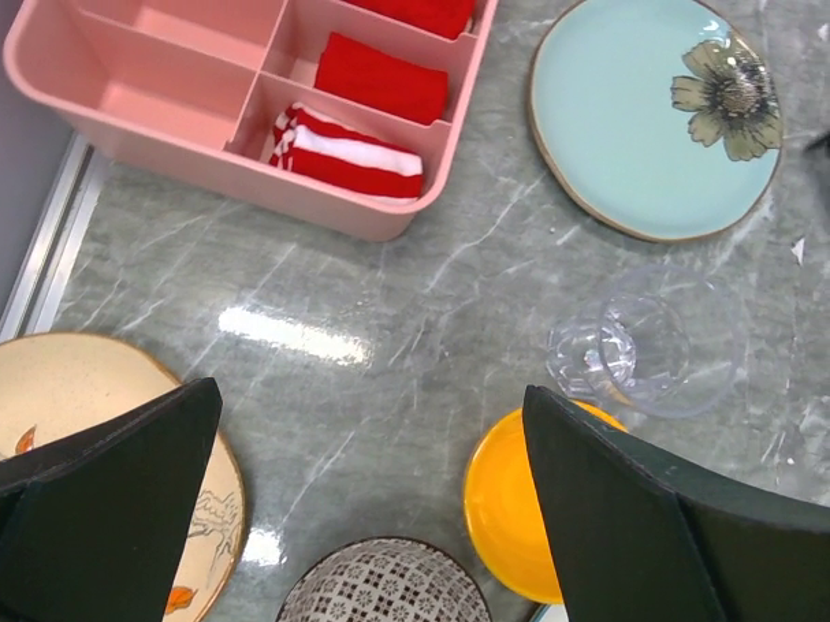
gripper advance needed to reach the pink plastic compartment tray located at x=178, y=88 = 10.1 inches
the patterned bowl located at x=387, y=595 distance (gripper tips) = 6.8 inches
lateral correction for the pink plastic compartment tray located at x=178, y=88 = Left
